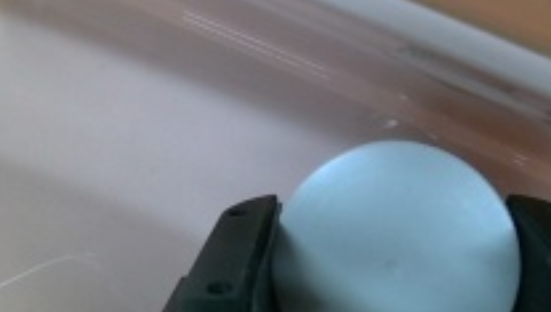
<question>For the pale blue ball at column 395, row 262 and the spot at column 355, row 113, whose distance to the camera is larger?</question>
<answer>the spot at column 355, row 113</answer>
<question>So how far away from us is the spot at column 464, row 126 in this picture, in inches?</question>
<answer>6.8 inches</answer>
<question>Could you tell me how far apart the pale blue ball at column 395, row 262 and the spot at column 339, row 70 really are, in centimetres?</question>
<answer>10.4 centimetres</answer>
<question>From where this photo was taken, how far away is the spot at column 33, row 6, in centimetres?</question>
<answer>19.9 centimetres</answer>
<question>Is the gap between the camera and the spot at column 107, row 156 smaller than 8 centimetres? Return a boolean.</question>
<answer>false</answer>
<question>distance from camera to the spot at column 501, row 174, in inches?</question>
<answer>6.8 inches</answer>
